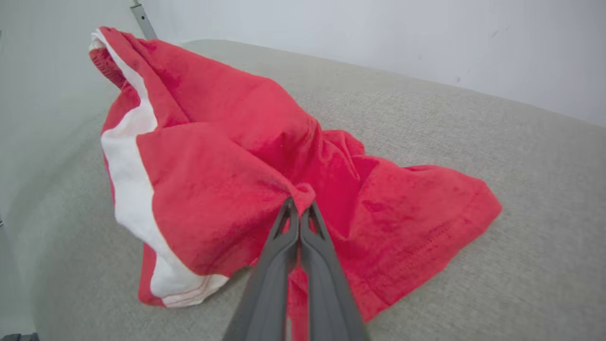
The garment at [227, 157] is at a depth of 5.0 inches.
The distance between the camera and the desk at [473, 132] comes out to 8.2 inches.
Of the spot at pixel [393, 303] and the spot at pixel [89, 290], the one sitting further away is the spot at pixel [89, 290].
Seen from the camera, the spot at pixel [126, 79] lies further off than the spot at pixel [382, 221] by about 2.1 inches.
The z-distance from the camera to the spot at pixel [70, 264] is 7.0 inches.
